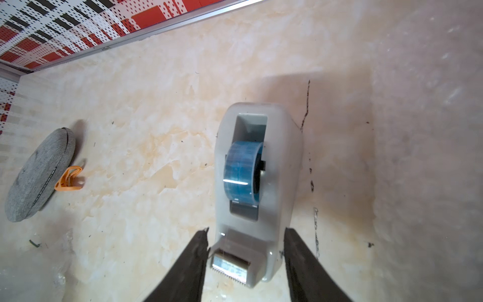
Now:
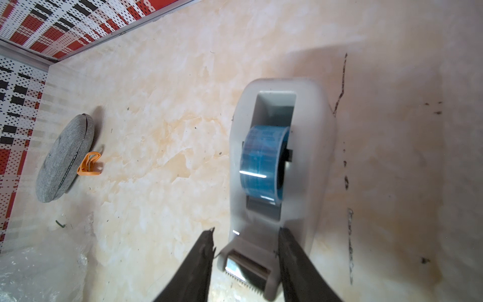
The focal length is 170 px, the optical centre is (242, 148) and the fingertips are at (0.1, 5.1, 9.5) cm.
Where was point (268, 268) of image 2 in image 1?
[249, 261]
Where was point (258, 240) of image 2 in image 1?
[240, 239]
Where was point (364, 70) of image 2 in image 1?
[322, 94]
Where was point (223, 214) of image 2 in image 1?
[209, 220]
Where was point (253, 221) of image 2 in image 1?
[236, 223]
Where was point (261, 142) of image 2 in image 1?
[240, 155]
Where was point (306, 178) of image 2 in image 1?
[277, 183]
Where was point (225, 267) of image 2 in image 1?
[212, 264]
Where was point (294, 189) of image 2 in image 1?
[268, 193]
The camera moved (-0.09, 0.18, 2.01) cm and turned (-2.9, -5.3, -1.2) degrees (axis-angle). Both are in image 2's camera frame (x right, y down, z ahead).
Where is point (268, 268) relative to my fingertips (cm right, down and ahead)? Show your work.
Match in image 1: (249, 261)
Lens distortion: small
Without the rotation = (249, 261) rotated by (2.9, 5.3, 1.2) degrees = (262, 250)
Parallax in y = 250 - 268 = -18 px
Pixels from centre = 250 - 148 = 102 px
Depth = (focal length * move down - pixels from centre * move ahead) / parallax = (170 * 0.18 - 102 * 2.01) / (-18) = (30.6 - 205.02) / (-18) = -174.42 / (-18) = 9.7 cm
Right of the camera: about 1.5 cm
Down from the camera: about 6.4 cm
Offset = (right, down, depth) - fingertips = (1.5, 6.4, 9.7) - (0.1, 5.1, 9.5) = (1.4, 1.3, 0.2) cm
If I closed now, would that point be between the fingertips? maybe
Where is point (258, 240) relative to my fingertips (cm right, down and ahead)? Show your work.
Match in image 1: (240, 239)
Lens distortion: small, but non-square pixels can throw off triangulation
Depth by eye: about 10.6 cm
Right of the camera: about 1.0 cm
Down from the camera: about 5.4 cm
Offset = (right, down, depth) - fingertips = (1.0, 5.4, 10.6) - (0.1, 5.1, 9.5) = (0.9, 0.3, 1.1) cm
If I closed now, would that point be between the fingertips? maybe
